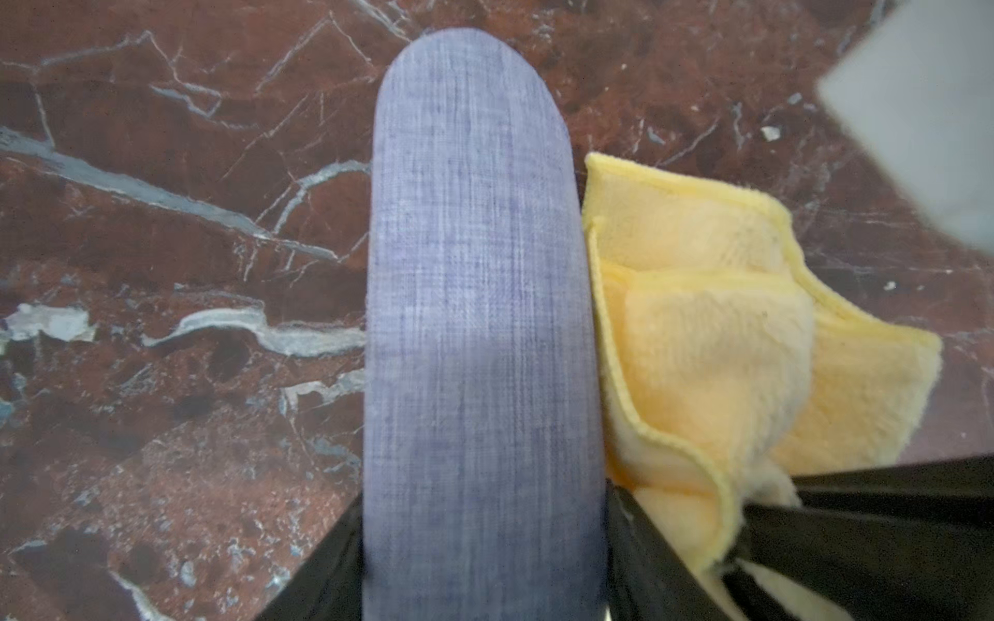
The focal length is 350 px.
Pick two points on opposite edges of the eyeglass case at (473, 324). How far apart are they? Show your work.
Real size ≈ 5.7 cm
Opposite edges: (366, 324), (594, 324)
Size in the image = 594 − 366 = 228 px
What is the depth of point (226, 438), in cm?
12.9
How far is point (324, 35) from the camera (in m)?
0.119
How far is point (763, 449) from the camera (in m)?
0.081
